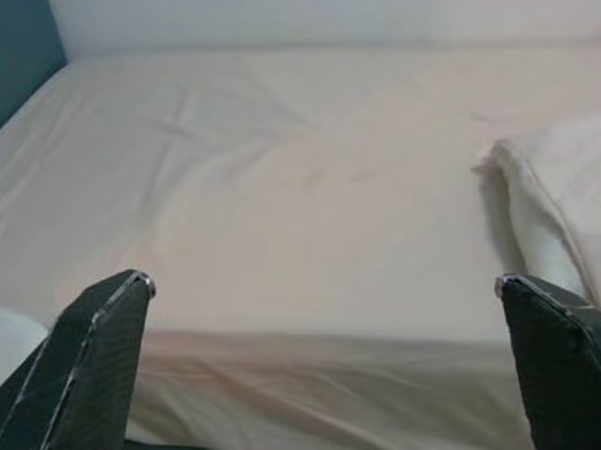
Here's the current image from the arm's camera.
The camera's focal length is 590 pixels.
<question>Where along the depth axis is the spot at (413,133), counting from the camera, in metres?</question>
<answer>The depth is 0.97 metres.</answer>
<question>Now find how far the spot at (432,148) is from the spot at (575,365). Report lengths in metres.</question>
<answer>Straight line: 0.88 metres.</answer>
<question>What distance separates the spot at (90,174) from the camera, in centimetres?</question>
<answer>I'd estimate 95 centimetres.</answer>
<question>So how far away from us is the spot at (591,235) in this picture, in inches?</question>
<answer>Around 24 inches.</answer>
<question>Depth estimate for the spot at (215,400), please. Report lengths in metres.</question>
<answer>Close to 0.73 metres.</answer>
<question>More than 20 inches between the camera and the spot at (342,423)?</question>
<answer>Yes</answer>
